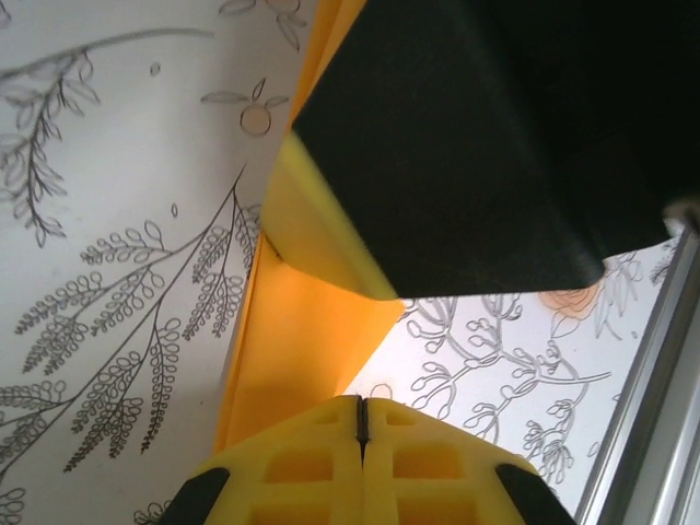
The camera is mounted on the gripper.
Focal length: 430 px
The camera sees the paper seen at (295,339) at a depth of 10.8 cm.
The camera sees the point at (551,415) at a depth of 14.7 cm.
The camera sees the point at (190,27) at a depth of 10.6 cm.
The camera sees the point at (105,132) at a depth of 9.5 cm.
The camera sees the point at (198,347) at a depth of 9.9 cm.
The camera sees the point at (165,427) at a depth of 9.5 cm.
